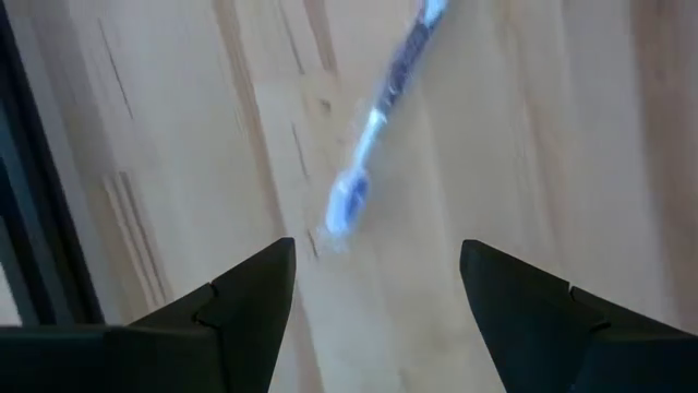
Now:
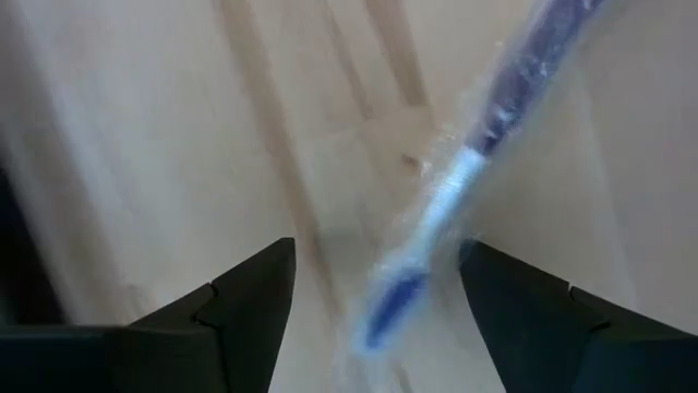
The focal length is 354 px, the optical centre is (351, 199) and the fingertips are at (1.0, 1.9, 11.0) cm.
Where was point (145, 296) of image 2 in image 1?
[134, 179]
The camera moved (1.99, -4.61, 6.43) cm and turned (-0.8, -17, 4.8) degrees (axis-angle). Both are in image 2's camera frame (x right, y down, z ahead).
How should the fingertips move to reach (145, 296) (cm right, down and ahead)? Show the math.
Match in image 1: (134, 179)
Lens distortion: small
With the camera's turn undone = (134, 179) rotated by (0.8, 17, -4.8) degrees = (258, 189)
Shift in x = 258 − 145 = 113 px
Pixels from centre = 258 − 351 = -93 px
Depth = (focal length × move right − pixels from centre × move ahead) / shift = (354 × 1.99 − (-93) × 6.43) / 113 = (704.46 − (-597.99)) / 113 = 1302.45 / 113 = 11.5 cm
Right of the camera = (x − centre x) × depth / focal length = (145 − 351) × 11.5 / 354 = -6.7 cm
Down from the camera = (y − centre y) × depth / focal length = (296 − 199) × 11.5 / 354 = 3.2 cm
Offset = (right, down, depth) − fingertips = (-6.7, 3.2, 11.5) − (1.0, 1.9, 11.0) = (-7.7, 1.3, 0.5) cm
Between the fingers? no
